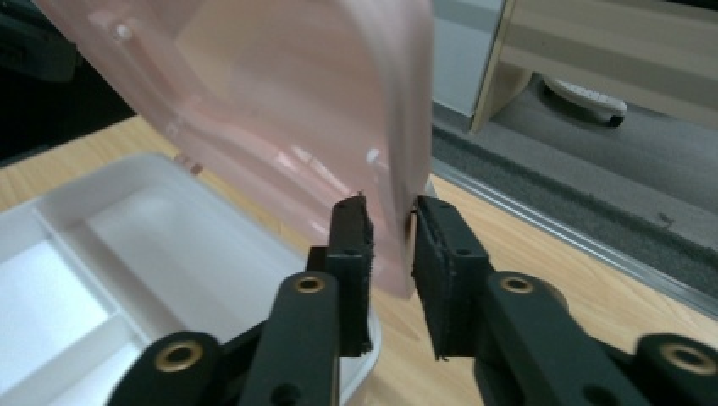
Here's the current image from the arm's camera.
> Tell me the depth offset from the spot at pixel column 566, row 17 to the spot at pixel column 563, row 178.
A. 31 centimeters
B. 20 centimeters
B
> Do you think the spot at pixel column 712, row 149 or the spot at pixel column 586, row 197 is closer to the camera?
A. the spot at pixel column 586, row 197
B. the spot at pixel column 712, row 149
A
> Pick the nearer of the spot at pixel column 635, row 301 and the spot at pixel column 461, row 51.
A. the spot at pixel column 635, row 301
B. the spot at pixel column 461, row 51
A
